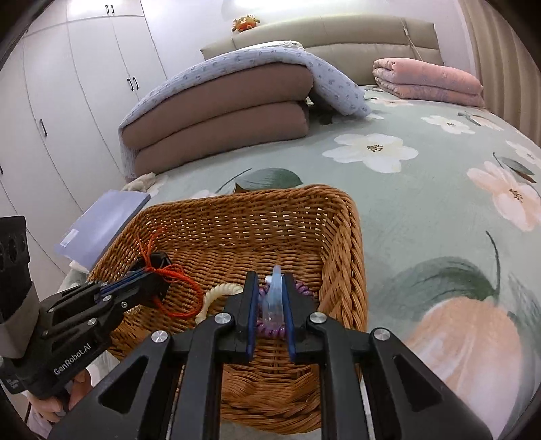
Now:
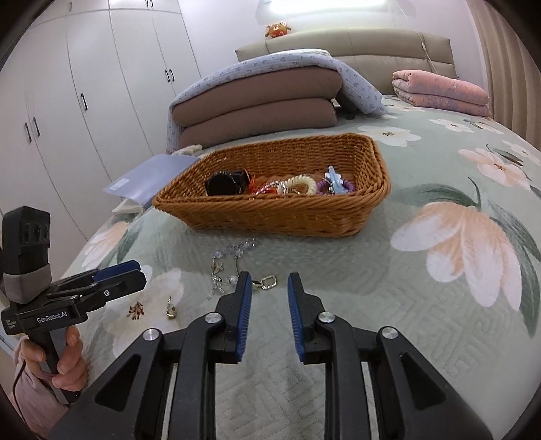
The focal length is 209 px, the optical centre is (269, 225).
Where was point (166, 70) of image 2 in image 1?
[129, 78]
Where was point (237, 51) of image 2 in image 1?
[202, 50]
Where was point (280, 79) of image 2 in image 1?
[236, 83]
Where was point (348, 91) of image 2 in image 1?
[322, 91]
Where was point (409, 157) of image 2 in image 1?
[406, 197]
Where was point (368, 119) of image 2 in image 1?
[348, 122]
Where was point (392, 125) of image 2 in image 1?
[379, 131]
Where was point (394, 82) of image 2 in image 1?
[375, 71]
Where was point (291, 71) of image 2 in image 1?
[249, 72]
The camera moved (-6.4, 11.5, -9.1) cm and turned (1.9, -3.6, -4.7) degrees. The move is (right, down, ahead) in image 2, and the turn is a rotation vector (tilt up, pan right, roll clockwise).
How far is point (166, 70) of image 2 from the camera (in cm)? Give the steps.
Same point in image 1: (129, 78)
Lens distortion: too large to triangulate
Depth by eye ≈ 125.8 cm
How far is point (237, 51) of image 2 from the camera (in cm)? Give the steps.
Same point in image 1: (202, 50)
Lens distortion: too large to triangulate
Depth by eye ≈ 132.5 cm
